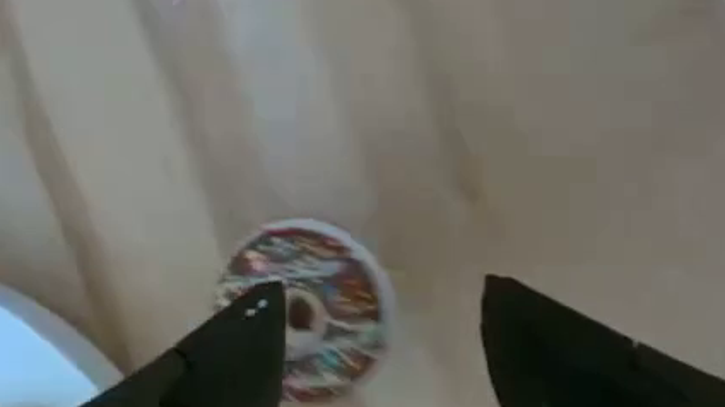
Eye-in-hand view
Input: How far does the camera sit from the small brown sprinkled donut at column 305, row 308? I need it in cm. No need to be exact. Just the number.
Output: 14
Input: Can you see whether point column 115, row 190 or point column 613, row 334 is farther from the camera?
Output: point column 115, row 190
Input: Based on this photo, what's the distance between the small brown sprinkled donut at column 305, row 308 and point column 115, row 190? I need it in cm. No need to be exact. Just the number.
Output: 7
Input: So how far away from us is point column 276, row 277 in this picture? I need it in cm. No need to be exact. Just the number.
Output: 14
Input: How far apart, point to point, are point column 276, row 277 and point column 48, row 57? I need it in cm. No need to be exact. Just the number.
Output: 9
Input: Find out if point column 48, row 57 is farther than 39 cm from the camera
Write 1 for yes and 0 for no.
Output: 0
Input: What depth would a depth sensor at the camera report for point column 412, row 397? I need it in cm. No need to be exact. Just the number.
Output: 16
